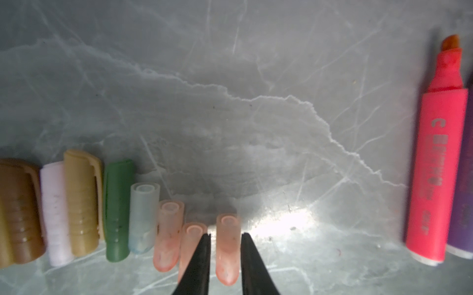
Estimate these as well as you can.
### In this image, is the pink cap located at (166, 245) less than 6 cm from the tips of the fingers?
yes

